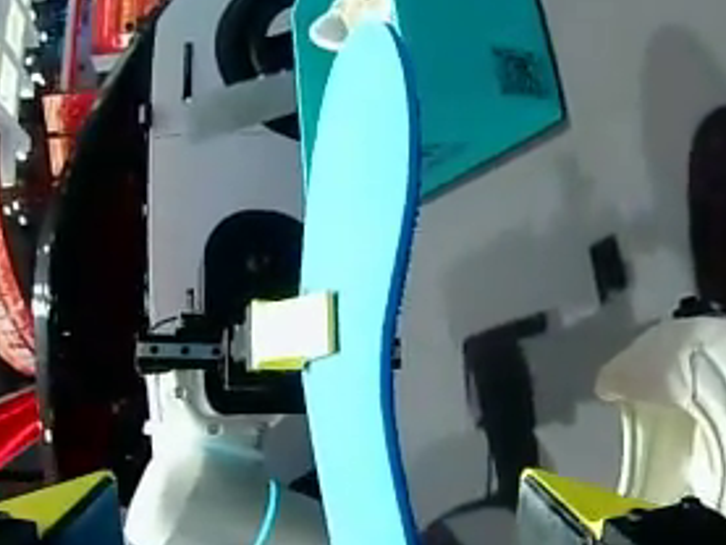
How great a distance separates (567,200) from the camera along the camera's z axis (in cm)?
43.4

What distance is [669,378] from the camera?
0.210 m

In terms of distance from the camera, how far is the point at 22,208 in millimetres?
5586

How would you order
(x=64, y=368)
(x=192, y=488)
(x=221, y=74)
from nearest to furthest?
(x=192, y=488) → (x=64, y=368) → (x=221, y=74)

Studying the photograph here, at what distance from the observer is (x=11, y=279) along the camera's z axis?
5.311 meters

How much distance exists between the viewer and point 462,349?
633 mm

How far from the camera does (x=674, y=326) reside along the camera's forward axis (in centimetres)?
23.0

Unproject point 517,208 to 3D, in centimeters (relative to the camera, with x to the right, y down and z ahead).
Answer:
(14.5, -6.0, 50.6)

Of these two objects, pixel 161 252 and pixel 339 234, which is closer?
pixel 339 234

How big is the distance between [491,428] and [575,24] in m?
0.406

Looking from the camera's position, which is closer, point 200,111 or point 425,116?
point 425,116

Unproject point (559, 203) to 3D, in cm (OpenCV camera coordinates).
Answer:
(16.5, -5.8, 44.4)

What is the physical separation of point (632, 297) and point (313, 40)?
0.576 meters

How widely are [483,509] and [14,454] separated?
23.331ft

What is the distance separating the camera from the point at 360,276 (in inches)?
7.03

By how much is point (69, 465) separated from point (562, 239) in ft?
9.253

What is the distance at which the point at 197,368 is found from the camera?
0.874 feet

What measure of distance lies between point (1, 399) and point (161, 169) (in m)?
5.330

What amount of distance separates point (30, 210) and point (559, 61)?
6.589m

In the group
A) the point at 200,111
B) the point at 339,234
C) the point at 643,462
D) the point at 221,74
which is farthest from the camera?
the point at 221,74

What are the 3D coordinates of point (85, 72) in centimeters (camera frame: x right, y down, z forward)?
(-340.1, -252.7, 597.4)

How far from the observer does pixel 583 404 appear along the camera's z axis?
0.423 meters
